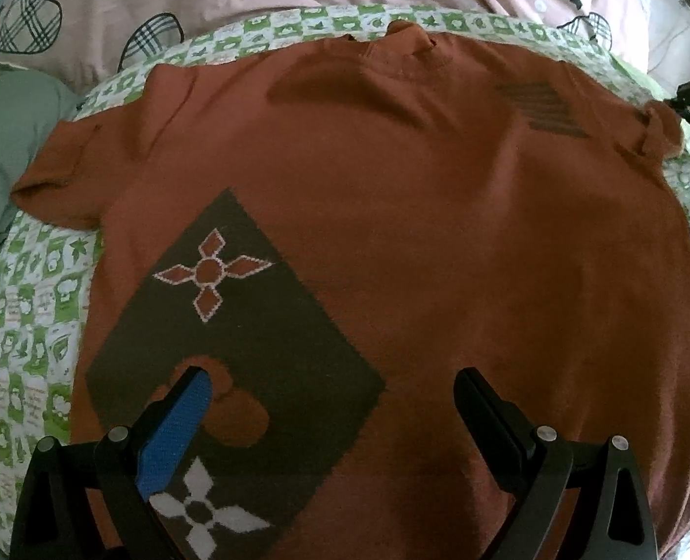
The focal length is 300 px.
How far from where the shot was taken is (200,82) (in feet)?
0.787

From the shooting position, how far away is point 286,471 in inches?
4.51

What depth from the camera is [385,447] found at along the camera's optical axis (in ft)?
0.393

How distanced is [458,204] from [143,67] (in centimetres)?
47.5

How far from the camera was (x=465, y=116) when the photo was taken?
22.0cm

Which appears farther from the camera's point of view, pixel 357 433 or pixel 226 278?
pixel 226 278

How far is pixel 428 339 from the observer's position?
0.471 feet

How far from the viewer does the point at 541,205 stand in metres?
0.176

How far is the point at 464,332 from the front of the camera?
145 mm

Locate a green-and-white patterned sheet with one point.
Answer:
(29, 326)

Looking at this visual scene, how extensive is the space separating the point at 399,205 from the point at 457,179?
4.9cm

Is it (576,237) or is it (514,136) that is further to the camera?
(514,136)

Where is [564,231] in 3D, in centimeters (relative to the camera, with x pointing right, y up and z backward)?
(15.0, 3.4, -16.5)

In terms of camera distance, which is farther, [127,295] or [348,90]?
[348,90]

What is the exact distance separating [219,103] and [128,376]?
0.802ft

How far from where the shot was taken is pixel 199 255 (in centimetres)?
16.7

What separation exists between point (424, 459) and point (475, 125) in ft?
0.798

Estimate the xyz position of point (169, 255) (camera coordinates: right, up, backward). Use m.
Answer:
(-0.111, 0.016, -0.168)
